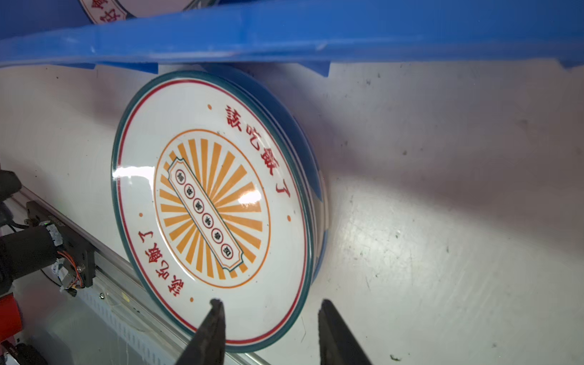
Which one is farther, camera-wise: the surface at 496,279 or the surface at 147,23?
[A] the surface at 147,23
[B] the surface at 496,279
[B]
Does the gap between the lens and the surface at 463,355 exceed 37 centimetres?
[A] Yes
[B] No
[B]
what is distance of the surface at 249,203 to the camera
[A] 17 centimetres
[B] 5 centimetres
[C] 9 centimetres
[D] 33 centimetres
[A]
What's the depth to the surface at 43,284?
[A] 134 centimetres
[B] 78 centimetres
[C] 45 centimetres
[C]
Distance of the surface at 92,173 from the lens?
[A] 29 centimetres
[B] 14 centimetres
[A]
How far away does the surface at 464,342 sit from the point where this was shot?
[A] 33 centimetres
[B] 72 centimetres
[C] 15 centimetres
[C]
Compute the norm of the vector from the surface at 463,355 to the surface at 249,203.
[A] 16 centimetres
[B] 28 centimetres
[A]
